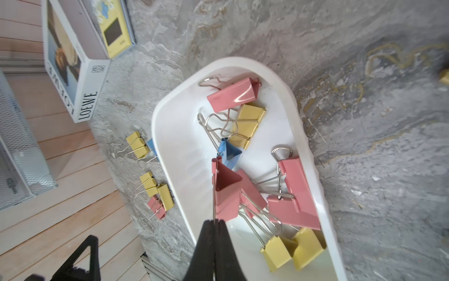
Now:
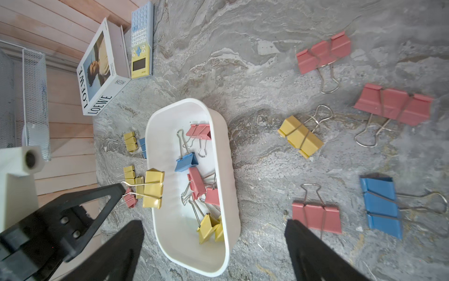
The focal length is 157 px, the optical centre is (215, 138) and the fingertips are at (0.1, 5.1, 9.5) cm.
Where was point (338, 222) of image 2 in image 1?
out of view
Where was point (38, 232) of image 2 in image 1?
out of view
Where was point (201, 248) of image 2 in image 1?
[277, 276]
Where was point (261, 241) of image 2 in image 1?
[382, 269]
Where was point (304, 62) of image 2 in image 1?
out of view
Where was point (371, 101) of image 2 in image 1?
out of view
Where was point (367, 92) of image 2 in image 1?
out of view
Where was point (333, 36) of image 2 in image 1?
out of view
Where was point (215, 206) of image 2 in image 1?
[289, 223]
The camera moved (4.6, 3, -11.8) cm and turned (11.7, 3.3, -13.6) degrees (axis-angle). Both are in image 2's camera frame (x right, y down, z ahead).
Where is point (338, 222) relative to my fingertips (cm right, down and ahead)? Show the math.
In image 1: out of view, so can't triangulate
Depth: about 18.1 cm
Right of the camera: about 14.3 cm
Down from the camera: about 9.0 cm
Offset = (right, down, depth) - fingertips = (14.3, 9.0, 18.1) - (0.1, 5.1, 9.5) = (14.2, 3.9, 8.6) cm
Between the fingers? no
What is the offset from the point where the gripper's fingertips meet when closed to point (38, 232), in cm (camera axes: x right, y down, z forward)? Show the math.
In image 1: out of view, so can't triangulate
Depth: about 16.4 cm
Right of the camera: about -18.5 cm
Down from the camera: about 9.2 cm
Offset = (right, down, depth) - fingertips = (-18.5, 9.2, 16.4) - (0.1, 5.1, 9.5) = (-18.6, 4.1, 6.9) cm
Between the fingers? no
